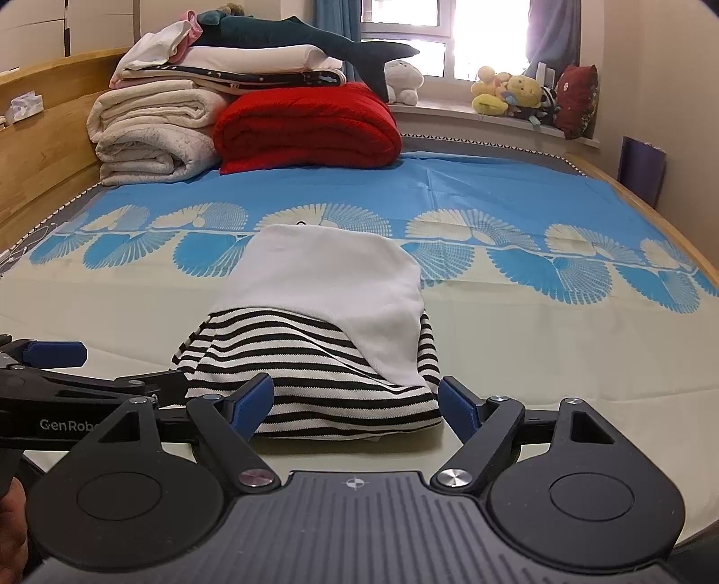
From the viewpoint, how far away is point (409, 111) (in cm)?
123.5

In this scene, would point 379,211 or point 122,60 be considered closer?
point 379,211

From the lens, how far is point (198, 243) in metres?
0.593

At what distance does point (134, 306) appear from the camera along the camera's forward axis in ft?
1.460

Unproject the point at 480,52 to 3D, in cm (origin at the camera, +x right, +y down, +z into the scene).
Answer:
(79.6, -160.3, 161.2)

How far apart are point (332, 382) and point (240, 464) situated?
20.6 centimetres

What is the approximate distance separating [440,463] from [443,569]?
0.262 metres

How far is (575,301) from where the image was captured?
449 mm

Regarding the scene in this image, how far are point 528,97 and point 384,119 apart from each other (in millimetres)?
848

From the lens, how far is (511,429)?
7.5 cm

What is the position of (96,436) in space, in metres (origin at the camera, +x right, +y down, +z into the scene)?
(-0.066, 0.034, 0.061)

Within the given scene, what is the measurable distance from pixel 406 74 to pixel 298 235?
1.233 meters

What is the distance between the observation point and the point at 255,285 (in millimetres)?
340

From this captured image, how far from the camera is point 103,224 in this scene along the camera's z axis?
27.77 inches

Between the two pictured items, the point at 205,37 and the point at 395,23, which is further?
the point at 395,23

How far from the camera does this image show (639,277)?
0.505m

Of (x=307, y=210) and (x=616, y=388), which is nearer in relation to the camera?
(x=616, y=388)

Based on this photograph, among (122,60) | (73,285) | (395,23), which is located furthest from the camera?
(395,23)

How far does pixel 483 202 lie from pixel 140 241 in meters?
0.795

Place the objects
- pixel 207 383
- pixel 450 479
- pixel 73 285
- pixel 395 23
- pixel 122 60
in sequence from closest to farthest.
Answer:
1. pixel 450 479
2. pixel 207 383
3. pixel 73 285
4. pixel 122 60
5. pixel 395 23

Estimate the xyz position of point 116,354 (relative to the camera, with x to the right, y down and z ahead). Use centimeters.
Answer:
(-32.3, 7.1, 36.6)

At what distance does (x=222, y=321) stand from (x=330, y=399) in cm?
13.9

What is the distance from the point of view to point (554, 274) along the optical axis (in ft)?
1.663
